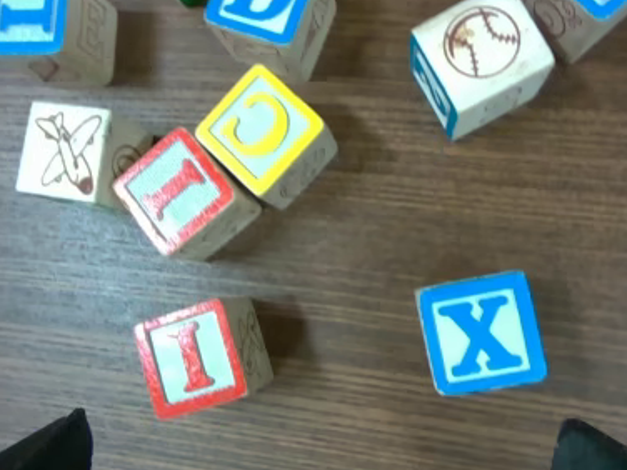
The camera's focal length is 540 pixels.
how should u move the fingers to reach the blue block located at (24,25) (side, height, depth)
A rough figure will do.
10 cm left / 6 cm up / 11 cm forward
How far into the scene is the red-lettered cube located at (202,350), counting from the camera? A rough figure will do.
Approx. 16 cm
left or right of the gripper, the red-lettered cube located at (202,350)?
Left
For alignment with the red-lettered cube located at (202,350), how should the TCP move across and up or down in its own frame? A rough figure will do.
3 cm left / 2 cm down
